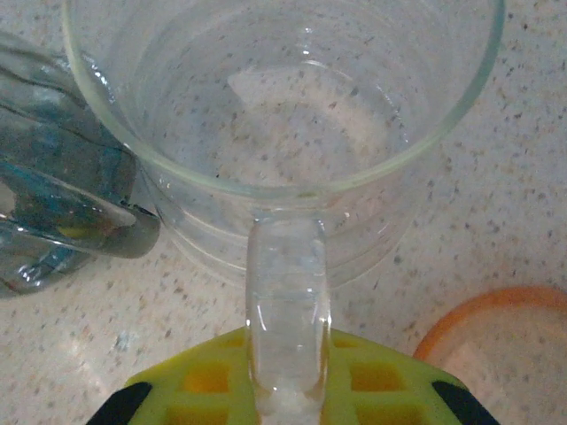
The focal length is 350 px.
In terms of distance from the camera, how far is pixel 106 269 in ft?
0.515

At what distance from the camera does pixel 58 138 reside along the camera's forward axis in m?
0.121

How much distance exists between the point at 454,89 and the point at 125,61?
158 millimetres

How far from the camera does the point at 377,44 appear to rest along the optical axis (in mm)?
166

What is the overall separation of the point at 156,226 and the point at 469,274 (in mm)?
137

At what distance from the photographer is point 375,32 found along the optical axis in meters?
0.167

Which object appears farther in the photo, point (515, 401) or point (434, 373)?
point (515, 401)

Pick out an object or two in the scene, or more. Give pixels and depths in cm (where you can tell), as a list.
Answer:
- orange dripper (505, 346): 14.0 cm
- clear glass cup (283, 106)
- grey dripper (53, 204): 11.0 cm

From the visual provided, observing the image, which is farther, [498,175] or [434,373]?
[498,175]

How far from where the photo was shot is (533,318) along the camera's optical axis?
0.141 m

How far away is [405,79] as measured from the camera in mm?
162

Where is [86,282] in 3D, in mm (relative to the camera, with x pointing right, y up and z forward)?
(-90, -30, 157)

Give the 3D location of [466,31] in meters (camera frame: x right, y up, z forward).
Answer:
(0.087, 0.088, 0.163)

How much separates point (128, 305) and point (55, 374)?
43 millimetres

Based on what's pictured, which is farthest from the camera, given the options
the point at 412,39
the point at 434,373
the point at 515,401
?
the point at 412,39

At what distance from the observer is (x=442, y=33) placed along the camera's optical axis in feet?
0.539

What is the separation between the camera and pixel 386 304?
0.481 ft

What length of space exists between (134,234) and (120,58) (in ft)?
0.301
